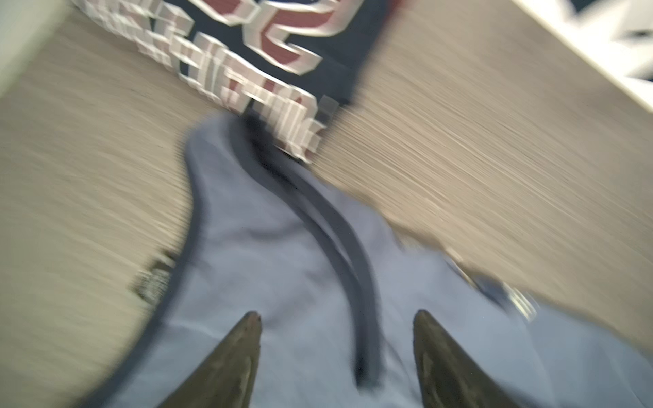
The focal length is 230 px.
**the depth at point (145, 196) (mm)? No need to be exact. Number only.**
200

**What's the camera depth reading for point (143, 314) (mm)? No need to be exact. Number only.**
192

**From where this photo was taken, how far away is point (268, 166) (mm)? No need to be exact. Number only.**
217

**Give me the range from the camera to point (330, 97). [mm] No need to be exact. Number only.**
202

**quick check: point (549, 395) or point (251, 198) closer to cam?**
point (251, 198)

**How much is the distance from point (268, 166) to point (143, 314) (mm)? No need to be exact. Number only.**
158

**How far is it from point (487, 63) over to point (330, 97) (mm)? No need to be exact. Number only.**
228

**Estimate how far from the lens point (487, 63) is. [mm] No need to be exact. Number only.**
288

